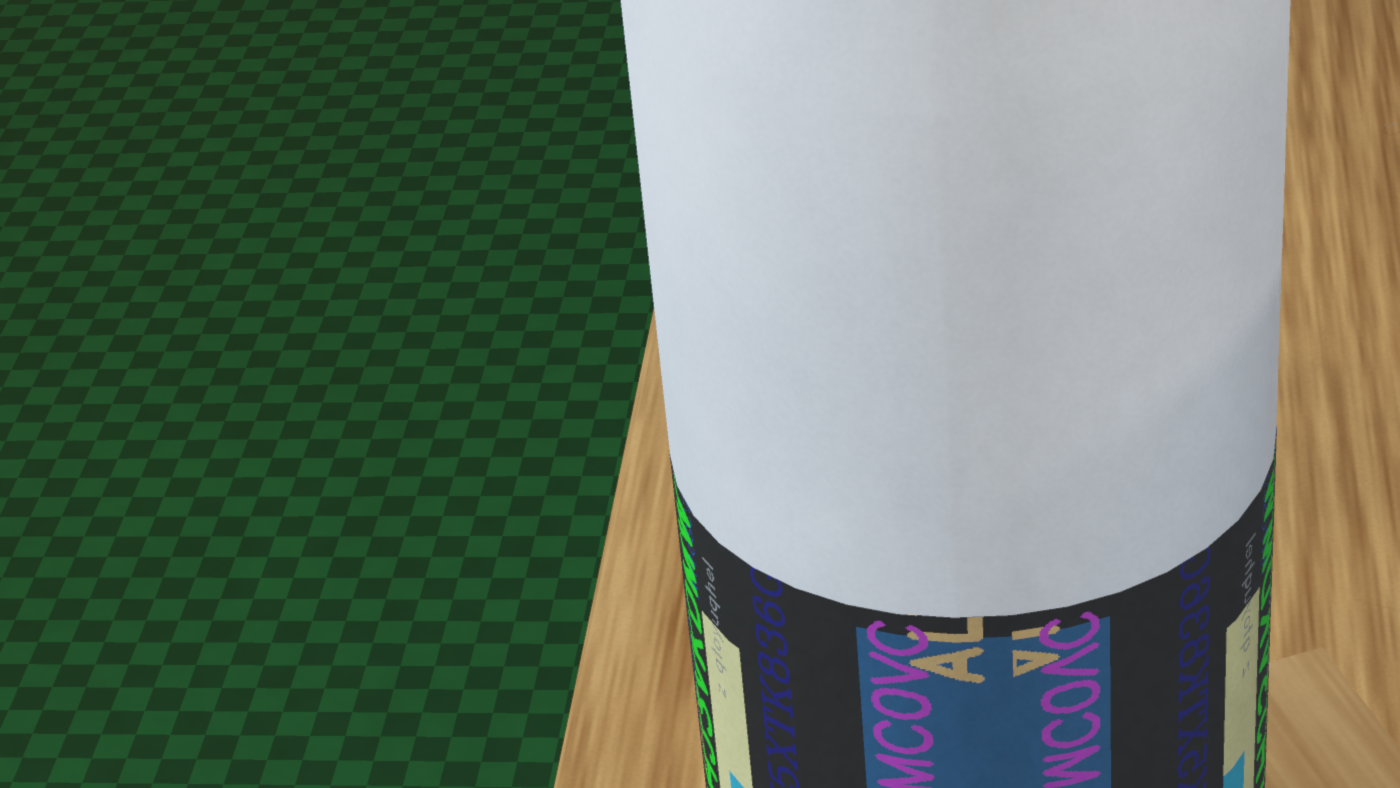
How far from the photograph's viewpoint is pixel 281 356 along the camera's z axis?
2139 mm

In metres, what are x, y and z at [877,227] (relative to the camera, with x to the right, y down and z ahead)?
(0.022, -0.021, 0.374)

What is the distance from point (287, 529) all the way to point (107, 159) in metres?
0.54

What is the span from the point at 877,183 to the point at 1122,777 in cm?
10.6

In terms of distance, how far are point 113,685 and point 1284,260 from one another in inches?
48.44

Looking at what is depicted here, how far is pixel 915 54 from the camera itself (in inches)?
14.27

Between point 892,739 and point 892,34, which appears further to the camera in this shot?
point 892,739

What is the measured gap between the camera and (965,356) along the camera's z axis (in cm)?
38.3

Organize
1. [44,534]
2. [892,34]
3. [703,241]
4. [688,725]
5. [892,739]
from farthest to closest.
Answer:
[44,534] → [688,725] → [892,739] → [703,241] → [892,34]

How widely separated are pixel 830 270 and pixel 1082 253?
0.103 feet

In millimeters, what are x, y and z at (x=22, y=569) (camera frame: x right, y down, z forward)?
(-438, 113, 1959)

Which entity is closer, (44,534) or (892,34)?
(892,34)

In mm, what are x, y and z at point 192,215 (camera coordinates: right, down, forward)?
(-387, -136, 2309)

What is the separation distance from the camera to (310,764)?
178.0 cm

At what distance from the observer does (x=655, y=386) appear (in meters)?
0.73

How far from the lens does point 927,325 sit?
0.38 metres

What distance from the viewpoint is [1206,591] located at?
41.9cm

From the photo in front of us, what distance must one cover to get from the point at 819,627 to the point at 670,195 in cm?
6.5

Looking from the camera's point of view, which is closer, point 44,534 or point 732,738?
point 732,738

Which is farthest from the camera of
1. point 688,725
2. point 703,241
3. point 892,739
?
point 688,725

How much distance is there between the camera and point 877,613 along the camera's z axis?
1.346 ft

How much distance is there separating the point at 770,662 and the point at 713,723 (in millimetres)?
30

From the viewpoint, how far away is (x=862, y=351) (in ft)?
1.26
